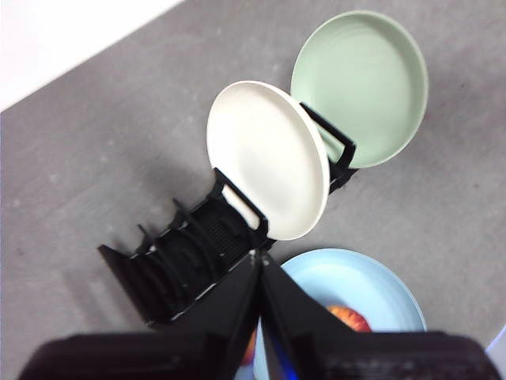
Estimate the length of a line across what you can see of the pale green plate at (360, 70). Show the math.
Physical size ≈ 19.1 cm
Edges: (319, 28), (411, 137)
Size in pixels = sqrt((411 - 319)^2 + (137 - 28)^2) = 143 px
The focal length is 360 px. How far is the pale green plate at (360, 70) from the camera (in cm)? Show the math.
Depth = focal length * physical size / size in pixels = 360 * 19.1 / 143 = 48.1 cm
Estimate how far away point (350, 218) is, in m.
0.503
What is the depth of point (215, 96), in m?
0.635
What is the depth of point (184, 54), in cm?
69.3
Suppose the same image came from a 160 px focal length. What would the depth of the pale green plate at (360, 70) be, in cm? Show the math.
Depth = focal length * physical size / size in pixels = 160 * 19.1 / 143 = 21.4 cm
